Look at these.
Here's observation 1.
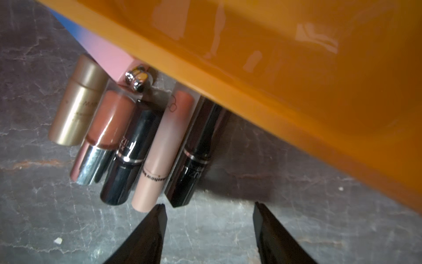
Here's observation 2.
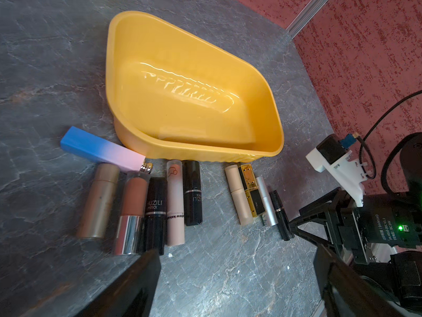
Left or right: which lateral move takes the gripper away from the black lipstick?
left
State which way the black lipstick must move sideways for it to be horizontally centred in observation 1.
right
